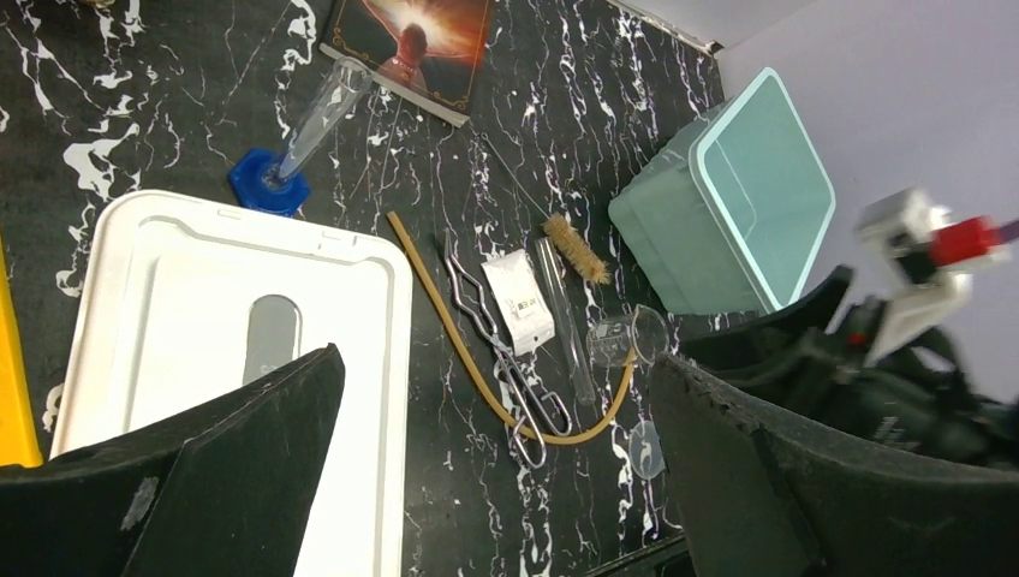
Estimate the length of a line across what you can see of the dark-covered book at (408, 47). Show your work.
Physical size ≈ 15.2 cm
Opposite edges: (326, 29), (480, 64)
Apparent size = √((480 - 326)² + (64 - 29)²) = 158 px
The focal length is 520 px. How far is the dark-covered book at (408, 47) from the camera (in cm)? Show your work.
Depth = focal length × physical size / apparent size = 520 × 15.2 / 158 = 50.0 cm
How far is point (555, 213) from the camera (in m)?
0.55
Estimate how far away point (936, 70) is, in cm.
69.2
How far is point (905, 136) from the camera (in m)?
0.71
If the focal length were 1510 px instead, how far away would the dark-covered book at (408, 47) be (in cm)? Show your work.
Depth = focal length × physical size / apparent size = 1510 × 15.2 / 158 = 145.3 cm
